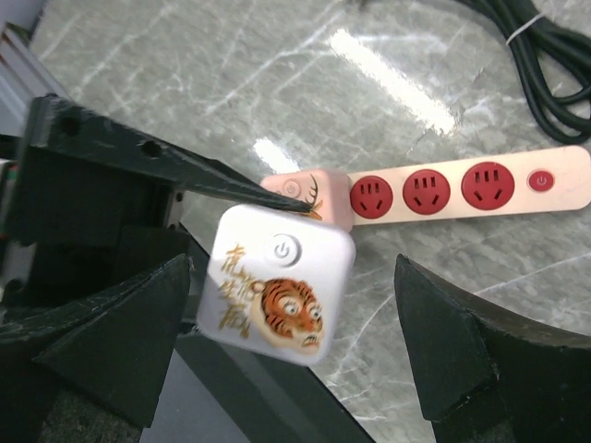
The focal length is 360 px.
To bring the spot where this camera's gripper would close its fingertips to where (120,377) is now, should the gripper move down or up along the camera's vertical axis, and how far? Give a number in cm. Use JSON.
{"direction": "down", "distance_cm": 2.4}

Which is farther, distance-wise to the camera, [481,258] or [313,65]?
[313,65]

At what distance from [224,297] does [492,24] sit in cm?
30.4

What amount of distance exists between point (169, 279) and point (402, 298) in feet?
0.282

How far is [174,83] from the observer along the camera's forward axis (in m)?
0.418

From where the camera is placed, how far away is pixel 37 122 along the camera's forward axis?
5.66 inches

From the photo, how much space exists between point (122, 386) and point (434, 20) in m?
0.343

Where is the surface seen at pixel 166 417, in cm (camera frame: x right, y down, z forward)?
(-17.1, 24.9, 45.3)

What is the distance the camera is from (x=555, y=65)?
0.278 meters

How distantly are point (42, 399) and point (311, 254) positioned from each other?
93 millimetres

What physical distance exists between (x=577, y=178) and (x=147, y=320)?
28.7 cm

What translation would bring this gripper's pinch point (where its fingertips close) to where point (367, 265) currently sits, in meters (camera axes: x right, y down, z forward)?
(0.067, 0.025, 0.196)

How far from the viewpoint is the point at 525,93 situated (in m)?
0.276

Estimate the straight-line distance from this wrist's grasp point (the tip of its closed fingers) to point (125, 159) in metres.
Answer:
0.086

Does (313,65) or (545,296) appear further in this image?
(313,65)

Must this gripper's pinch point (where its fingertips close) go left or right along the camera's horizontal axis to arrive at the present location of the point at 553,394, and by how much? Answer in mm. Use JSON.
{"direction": "right", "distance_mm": 43}

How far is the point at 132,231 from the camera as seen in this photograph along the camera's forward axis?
0.634 feet

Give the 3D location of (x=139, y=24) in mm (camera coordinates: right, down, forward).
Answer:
(-195, -235, 432)

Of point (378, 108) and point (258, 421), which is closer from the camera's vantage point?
point (378, 108)

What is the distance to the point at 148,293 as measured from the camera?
0.112 metres

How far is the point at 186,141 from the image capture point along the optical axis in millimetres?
417

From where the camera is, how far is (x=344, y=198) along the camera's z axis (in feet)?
0.959

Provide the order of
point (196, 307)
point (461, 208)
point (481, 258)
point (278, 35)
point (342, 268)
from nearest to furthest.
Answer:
point (342, 268) → point (196, 307) → point (461, 208) → point (481, 258) → point (278, 35)

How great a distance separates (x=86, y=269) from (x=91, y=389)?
117mm

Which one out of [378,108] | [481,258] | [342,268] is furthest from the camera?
[378,108]

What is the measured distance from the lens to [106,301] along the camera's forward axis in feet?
0.315

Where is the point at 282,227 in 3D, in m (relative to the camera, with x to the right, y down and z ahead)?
(-0.008, 0.003, 0.143)
